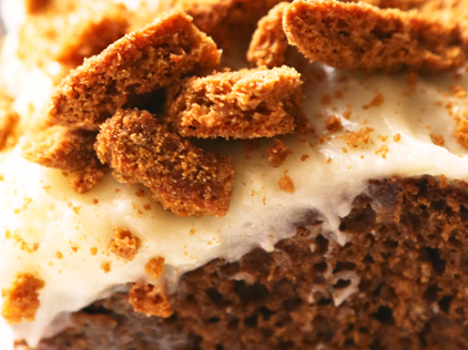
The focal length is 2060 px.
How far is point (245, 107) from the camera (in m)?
0.24
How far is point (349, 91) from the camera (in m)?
0.24
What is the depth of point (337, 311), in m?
0.25
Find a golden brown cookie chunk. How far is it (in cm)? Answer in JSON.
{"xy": [403, 30], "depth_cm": 24.5}
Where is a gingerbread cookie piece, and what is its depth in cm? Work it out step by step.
Location: (133, 70)
Edge pixels: (50, 113), (204, 33)
Size in the image = sqrt((204 - 50)^2 + (113 - 33)^2) = 174 px
True size: about 2.0 cm
Distance = focal length * true size / size in the image = 2060 * 2.0 / 174 = 23.7 cm
